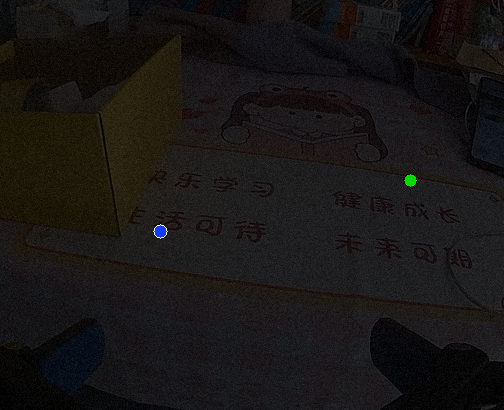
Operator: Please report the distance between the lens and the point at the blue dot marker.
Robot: 35.7 cm.
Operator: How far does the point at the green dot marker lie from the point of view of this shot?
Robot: 45.2 cm.
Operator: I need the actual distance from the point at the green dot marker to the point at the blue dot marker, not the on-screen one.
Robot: 28.3 cm.
